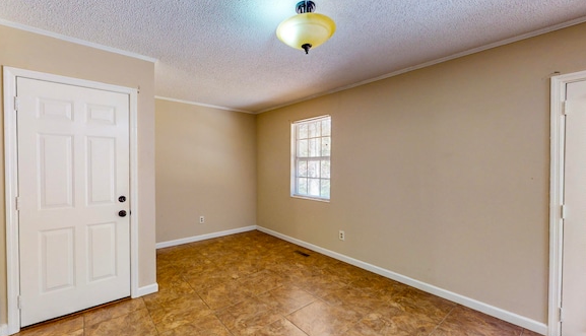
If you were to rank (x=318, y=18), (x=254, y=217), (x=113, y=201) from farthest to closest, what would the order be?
(x=254, y=217), (x=113, y=201), (x=318, y=18)

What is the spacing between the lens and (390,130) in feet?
10.2

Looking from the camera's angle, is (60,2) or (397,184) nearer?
(60,2)

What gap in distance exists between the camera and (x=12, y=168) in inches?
78.4

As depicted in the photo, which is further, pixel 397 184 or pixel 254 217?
pixel 254 217

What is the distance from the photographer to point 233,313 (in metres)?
2.33

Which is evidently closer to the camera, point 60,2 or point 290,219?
point 60,2

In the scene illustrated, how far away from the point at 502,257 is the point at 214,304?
2.70 metres

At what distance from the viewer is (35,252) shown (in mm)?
2095

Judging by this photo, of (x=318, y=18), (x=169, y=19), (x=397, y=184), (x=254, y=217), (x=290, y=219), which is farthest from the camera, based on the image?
(x=254, y=217)

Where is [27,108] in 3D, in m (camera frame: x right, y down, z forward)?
(-2.18, -0.49, 2.05)

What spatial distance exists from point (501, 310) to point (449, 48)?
2.42 meters

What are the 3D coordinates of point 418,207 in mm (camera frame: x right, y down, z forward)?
(1397, 441, 2843)

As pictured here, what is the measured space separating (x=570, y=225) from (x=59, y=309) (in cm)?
426

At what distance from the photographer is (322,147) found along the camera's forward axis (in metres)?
4.12

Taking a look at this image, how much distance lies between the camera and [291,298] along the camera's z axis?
102 inches

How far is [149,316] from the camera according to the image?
2266mm

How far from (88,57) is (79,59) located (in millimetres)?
74

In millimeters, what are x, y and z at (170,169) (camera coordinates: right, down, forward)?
(-2060, 19, 4220)

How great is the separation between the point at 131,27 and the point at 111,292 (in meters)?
2.43

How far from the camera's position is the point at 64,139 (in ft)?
7.24

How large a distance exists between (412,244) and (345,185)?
1.13m

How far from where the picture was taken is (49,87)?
7.02 ft
